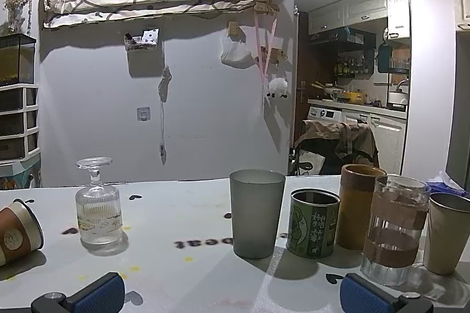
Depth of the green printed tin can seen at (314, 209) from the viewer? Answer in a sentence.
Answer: The range from the camera to the green printed tin can seen at (314, 209) is 43.2 centimetres.
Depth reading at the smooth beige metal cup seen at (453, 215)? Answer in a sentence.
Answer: Measured from the camera, the smooth beige metal cup seen at (453, 215) is 36.1 centimetres away.
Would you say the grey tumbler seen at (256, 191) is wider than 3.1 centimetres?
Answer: Yep
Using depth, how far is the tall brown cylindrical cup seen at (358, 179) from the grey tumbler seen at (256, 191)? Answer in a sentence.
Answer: Measured point to point, the tall brown cylindrical cup seen at (358, 179) and the grey tumbler seen at (256, 191) are 15.7 centimetres apart.
